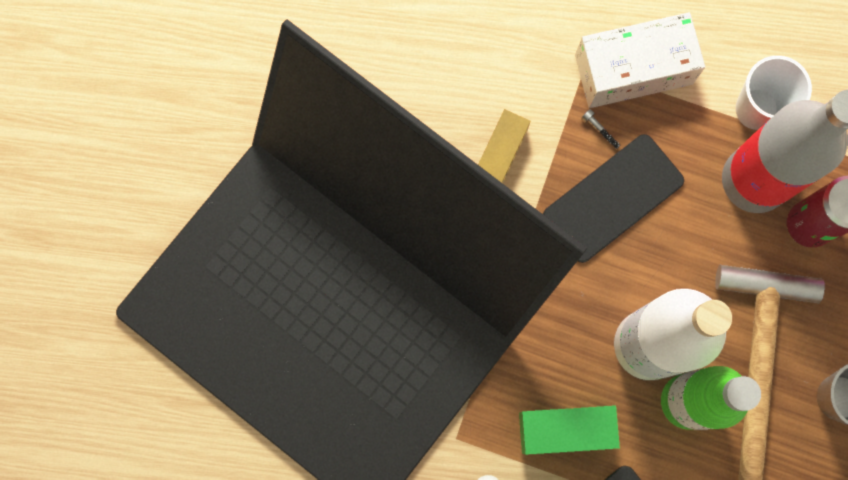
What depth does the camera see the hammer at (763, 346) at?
130 cm
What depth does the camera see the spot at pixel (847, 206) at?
122 cm
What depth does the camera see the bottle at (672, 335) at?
111 cm
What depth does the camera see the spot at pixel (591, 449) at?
126 cm
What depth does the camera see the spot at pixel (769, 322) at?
131 cm
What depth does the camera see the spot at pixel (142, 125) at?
137 cm
